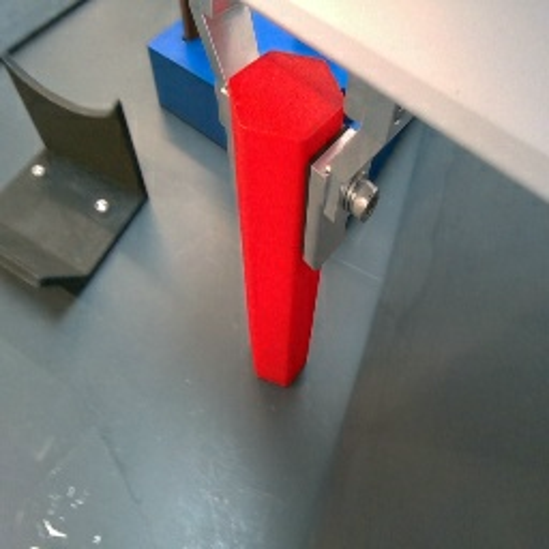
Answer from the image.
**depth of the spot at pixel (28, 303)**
Roughly 254 millimetres.

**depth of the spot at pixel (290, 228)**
Roughly 132 millimetres.

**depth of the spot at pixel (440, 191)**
Roughly 260 millimetres.

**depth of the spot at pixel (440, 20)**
Roughly 63 millimetres.

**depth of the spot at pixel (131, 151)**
Roughly 265 millimetres.

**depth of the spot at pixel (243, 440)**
Roughly 211 millimetres.

